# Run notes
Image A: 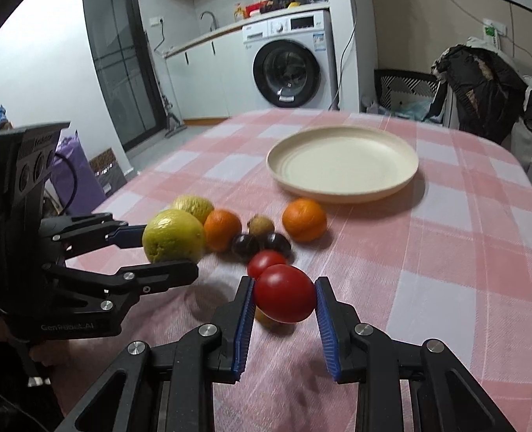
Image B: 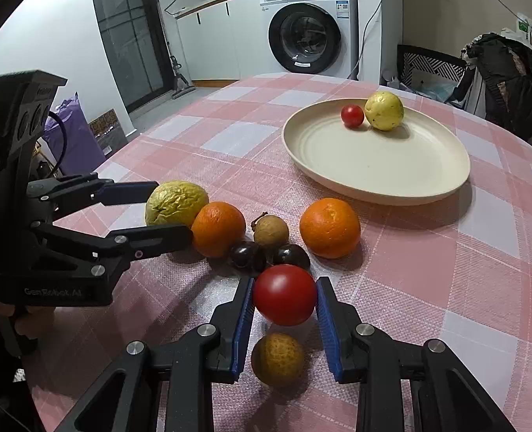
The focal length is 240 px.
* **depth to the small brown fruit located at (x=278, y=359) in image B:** 9 cm.
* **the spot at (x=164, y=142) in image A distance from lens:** 213 cm.
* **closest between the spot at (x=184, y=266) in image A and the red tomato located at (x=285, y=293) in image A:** The red tomato located at (x=285, y=293) in image A.
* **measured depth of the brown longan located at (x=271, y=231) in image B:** 15 cm.
